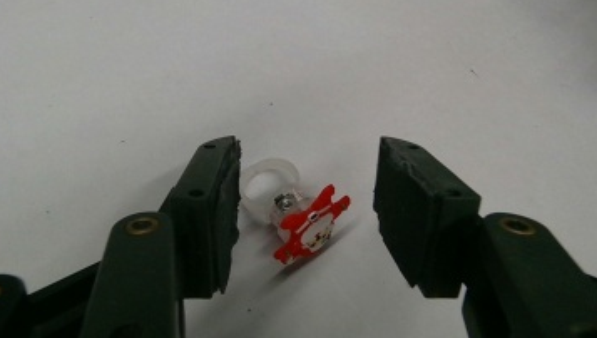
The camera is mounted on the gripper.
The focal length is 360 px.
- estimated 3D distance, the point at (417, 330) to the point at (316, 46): 11.3 cm.
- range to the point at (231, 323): 10.2 cm.
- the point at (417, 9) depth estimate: 18.1 cm.
